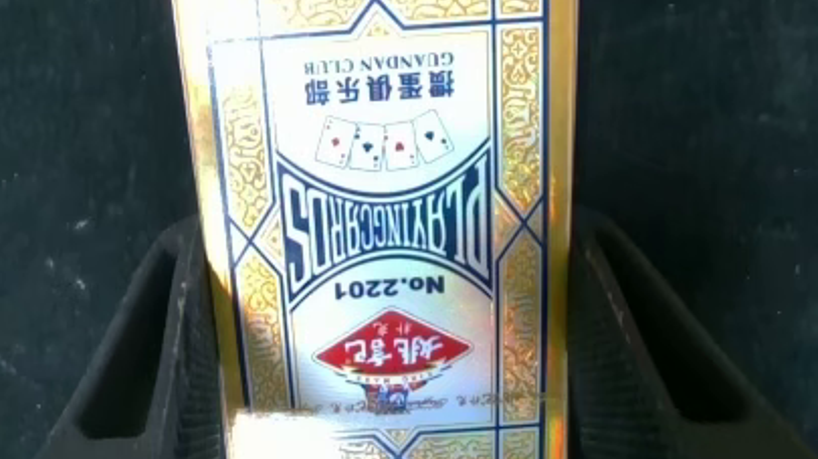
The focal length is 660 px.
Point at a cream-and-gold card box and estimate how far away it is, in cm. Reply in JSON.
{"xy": [378, 41], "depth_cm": 9.8}
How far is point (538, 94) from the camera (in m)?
0.10
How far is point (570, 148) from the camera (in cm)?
10.4
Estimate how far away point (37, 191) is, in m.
0.12
